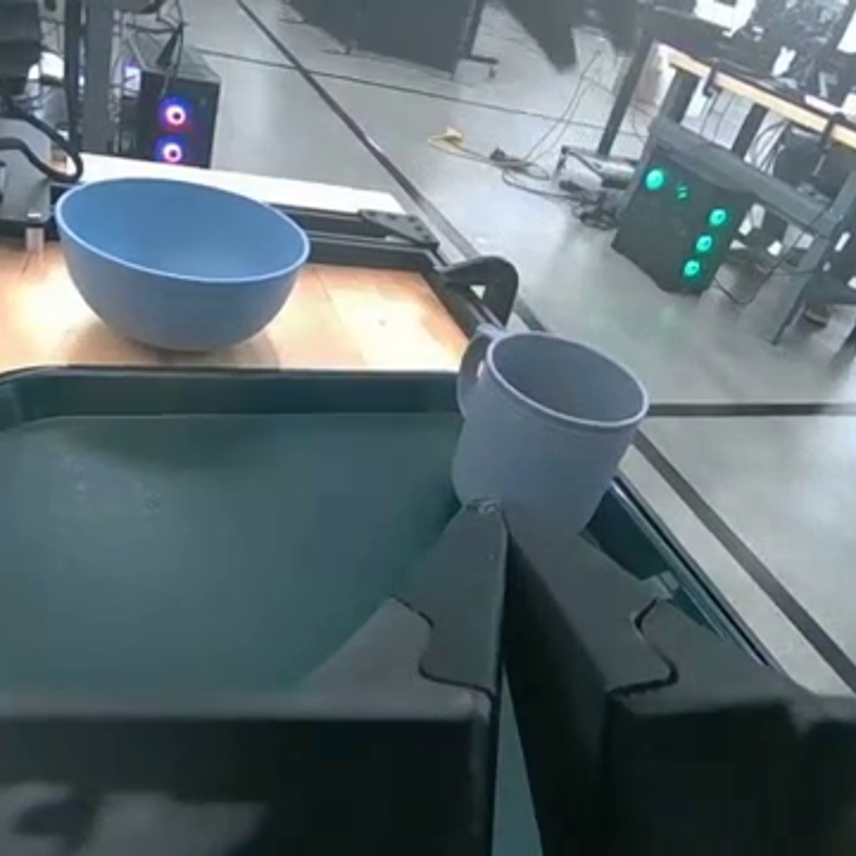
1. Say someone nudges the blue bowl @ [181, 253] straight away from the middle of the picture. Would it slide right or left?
Left
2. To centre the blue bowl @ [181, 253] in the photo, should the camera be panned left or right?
Left
